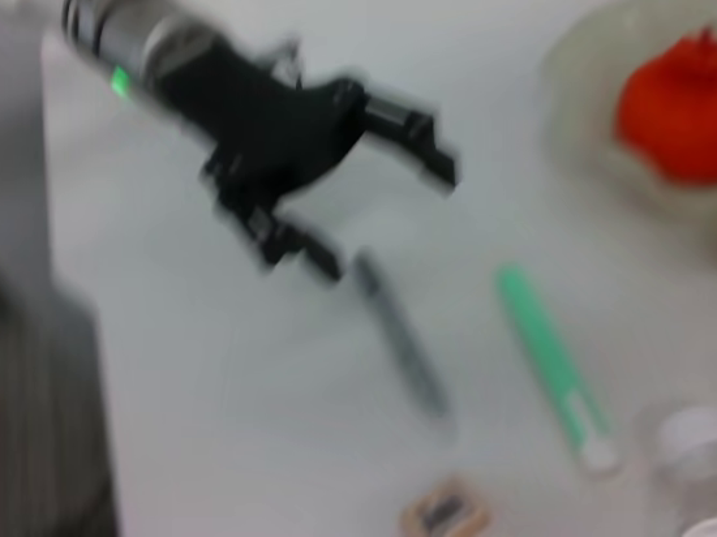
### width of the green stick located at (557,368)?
1.8 centimetres

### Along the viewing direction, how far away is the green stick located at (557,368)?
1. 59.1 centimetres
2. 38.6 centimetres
2

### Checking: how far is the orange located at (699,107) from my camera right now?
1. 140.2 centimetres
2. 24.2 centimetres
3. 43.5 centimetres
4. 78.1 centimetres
3

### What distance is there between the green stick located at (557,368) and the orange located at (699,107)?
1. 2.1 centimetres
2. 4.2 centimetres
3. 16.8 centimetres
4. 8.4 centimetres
3

